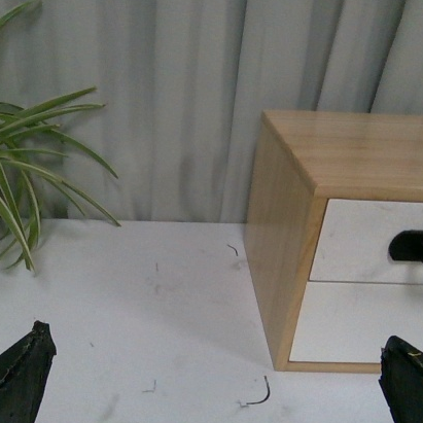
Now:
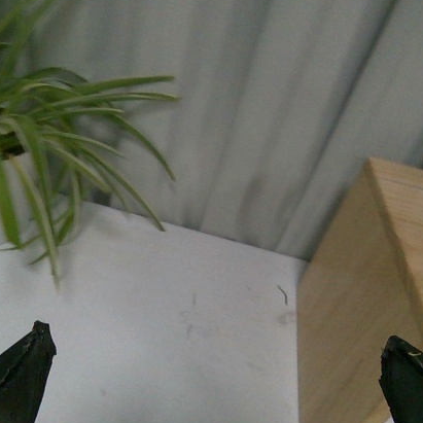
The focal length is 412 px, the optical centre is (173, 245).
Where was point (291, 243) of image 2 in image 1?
[231, 210]
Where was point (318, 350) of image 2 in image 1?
[264, 267]
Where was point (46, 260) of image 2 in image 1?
[21, 263]
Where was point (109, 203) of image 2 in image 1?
[67, 214]
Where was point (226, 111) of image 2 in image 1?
[145, 107]
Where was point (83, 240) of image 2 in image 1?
[50, 245]
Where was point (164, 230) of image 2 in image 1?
[119, 225]
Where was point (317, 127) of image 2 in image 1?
[220, 101]
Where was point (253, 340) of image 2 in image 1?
[214, 285]
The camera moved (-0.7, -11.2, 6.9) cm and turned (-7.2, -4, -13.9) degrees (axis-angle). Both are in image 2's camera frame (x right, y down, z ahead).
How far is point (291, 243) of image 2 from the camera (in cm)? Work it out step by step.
In image 1: (231, 210)
Lens distortion: small
Without the rotation = (231, 210) rotated by (7.2, 4, 13.9) degrees = (275, 176)
Parallax in y = 176 - 243 = -67 px
Pixels from centre = 176 - 245 = -69 px
Depth = (focal length * move down - pixels from centre * move ahead) / parallax = (412 * (-11.2) - (-69) * 6.9) / (-67) = (-4614.4 - (-476.1)) / (-67) = -4138.3 / (-67) = 61.8 cm
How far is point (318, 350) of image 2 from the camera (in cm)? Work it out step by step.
In image 1: (264, 267)
Lens distortion: small
Without the rotation = (264, 267) rotated by (7.2, 4, 13.9) degrees = (292, 241)
Parallax in y = 241 - 350 = -109 px
Pixels from centre = 241 - 245 = -4 px
Depth = (focal length * move down - pixels from centre * move ahead) / parallax = (412 * (-11.2) - (-4) * 6.9) / (-109) = (-4614.4 - (-27.6)) / (-109) = -4586.8 / (-109) = 42.1 cm
